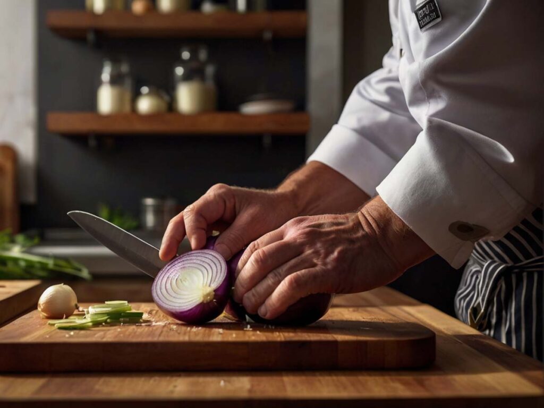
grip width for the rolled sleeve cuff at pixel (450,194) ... 119 mm.
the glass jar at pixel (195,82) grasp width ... 98 mm.
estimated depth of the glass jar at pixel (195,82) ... 2494 mm.
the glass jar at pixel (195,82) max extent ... 164 mm.
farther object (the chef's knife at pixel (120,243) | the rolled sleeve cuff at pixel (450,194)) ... The chef's knife.
